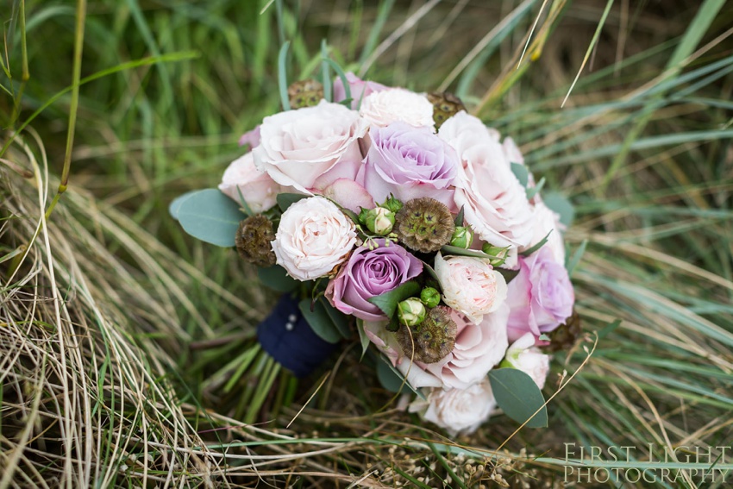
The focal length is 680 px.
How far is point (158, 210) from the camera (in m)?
0.71
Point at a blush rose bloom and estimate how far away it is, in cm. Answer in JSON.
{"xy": [488, 184], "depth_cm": 43.8}
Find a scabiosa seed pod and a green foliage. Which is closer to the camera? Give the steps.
Scabiosa seed pod: pixel (424, 224), depth ≈ 40.1 cm
Green foliage: pixel (209, 216), depth ≈ 45.9 cm
Compare the depths: 40.1 < 45.9
Answer: scabiosa seed pod
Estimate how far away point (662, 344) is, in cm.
59.7
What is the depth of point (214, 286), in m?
0.64
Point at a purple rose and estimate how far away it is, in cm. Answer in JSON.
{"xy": [409, 165], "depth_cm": 40.6}
